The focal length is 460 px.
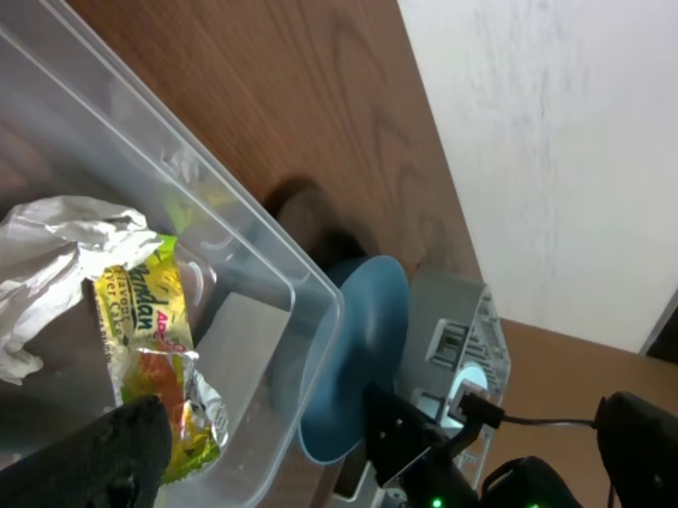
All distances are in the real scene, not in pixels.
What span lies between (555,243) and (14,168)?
0.735 meters

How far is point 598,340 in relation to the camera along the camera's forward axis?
106.8 centimetres

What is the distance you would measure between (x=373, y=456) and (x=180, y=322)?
0.878ft

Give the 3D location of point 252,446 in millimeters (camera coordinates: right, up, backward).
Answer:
(-49, -110, -267)

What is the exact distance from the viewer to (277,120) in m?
0.351

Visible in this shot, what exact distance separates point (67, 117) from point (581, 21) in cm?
41.1

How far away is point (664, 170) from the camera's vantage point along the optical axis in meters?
0.503

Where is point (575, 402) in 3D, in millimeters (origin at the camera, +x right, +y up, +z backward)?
(566, -357, -1046)

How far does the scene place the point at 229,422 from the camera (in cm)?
28.0

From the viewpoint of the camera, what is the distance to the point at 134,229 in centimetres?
23.0

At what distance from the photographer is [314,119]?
386 millimetres

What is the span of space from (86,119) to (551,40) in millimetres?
401

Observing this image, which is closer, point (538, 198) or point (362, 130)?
point (362, 130)

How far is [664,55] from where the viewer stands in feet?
1.262

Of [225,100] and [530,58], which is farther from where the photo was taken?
[530,58]

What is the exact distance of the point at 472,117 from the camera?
561 mm

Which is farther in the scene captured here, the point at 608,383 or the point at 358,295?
the point at 608,383

